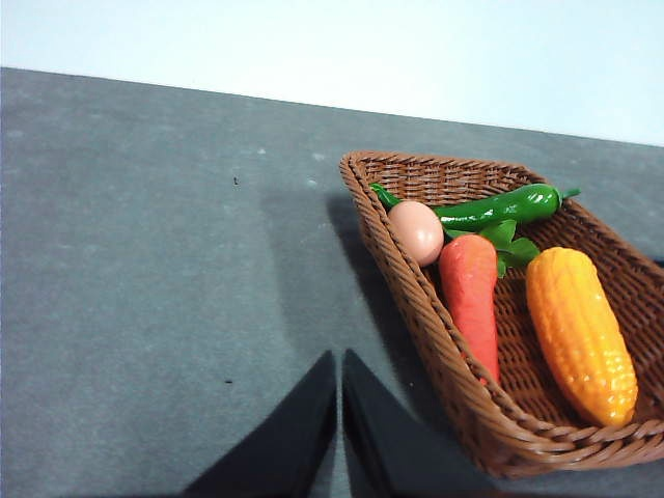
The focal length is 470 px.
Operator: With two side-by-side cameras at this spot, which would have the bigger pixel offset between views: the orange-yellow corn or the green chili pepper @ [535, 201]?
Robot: The orange-yellow corn
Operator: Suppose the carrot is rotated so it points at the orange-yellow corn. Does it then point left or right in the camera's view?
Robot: Right
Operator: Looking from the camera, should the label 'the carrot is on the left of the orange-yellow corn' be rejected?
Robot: No
